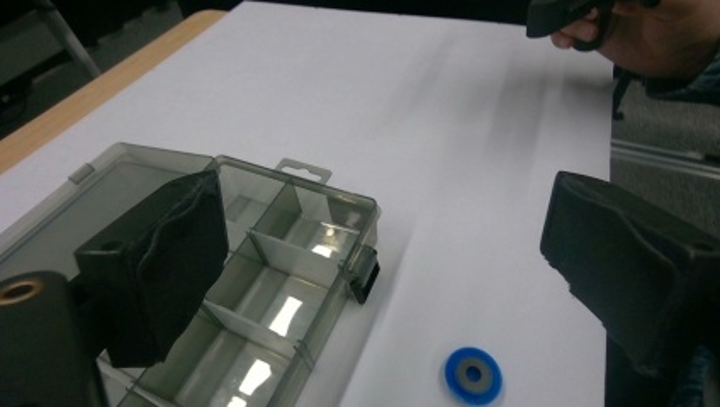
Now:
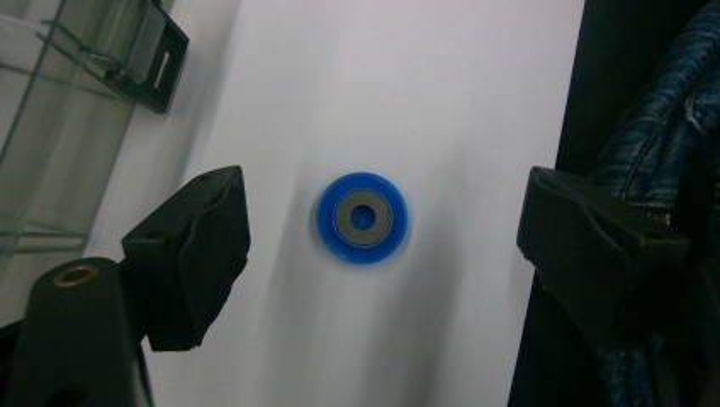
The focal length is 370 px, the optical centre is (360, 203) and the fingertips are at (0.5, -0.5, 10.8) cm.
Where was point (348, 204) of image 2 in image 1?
[463, 365]
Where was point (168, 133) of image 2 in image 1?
[361, 316]
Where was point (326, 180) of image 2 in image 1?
[450, 350]
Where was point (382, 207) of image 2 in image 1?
[485, 369]
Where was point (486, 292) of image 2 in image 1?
out of view
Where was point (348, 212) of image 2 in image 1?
[464, 370]
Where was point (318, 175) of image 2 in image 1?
[445, 348]
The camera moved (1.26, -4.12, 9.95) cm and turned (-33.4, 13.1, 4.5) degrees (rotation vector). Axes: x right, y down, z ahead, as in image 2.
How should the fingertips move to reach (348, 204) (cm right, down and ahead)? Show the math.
Match in image 1: (463, 365)
Lens distortion: small
Corrected for the turn = (463, 365) rotated by (33.4, -13.1, -4.5) degrees = (373, 133)
Shift in y = 133 − 204 = -71 px
Pixels from centre = 133 − 203 = -70 px
Depth = (focal length × move down − pixels from centre × move ahead) ÷ shift = (370 × (-4.12) − (-70) × 9.95) ÷ (-71) = (-1524.4 − (-696.5)) ÷ (-71) = -827.9 ÷ (-71) = 11.7 cm
Right of the camera = (x − centre x) × depth ÷ focal length = (348 − 360) × 11.7 ÷ 370 = -0.4 cm
Down from the camera = (y − centre y) × depth ÷ focal length = (204 − 203) × 11.7 ÷ 370 = 0.0 cm
Offset = (right, down, depth) − fingertips = (-0.4, 0.0, 11.7) − (0.5, -0.5, 10.8) = (-0.9, 0.5, 0.9) cm
Between the fingers? maybe
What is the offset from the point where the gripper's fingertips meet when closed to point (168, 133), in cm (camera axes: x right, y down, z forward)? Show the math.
Match in image 1: (361, 316)
Lens distortion: small
Corrected for the turn = (361, 316) rotated by (33.4, -13.1, -4.5) degrees = (273, 96)
Shift in x = 273 − 168 = 105 px
Pixels from centre = 273 − 360 = -87 px
Depth = (focal length × move right − pixels from centre × move ahead) ÷ shift = (370 × 1.26 − (-87) × 9.95) ÷ 105 = (466.2 − (-865.65)) ÷ 105 = 1331.85 ÷ 105 = 12.7 cm
Right of the camera = (x − centre x) × depth ÷ focal length = (168 − 360) × 12.7 ÷ 370 = -6.6 cm
Down from the camera = (y − centre y) × depth ÷ focal length = (133 − 203) × 12.7 ÷ 370 = -2.4 cm
Offset = (right, down, depth) − fingertips = (-6.6, -2.4, 12.7) − (0.5, -0.5, 10.8) = (-7.1, -1.9, 1.9) cm
Between the fingers? no
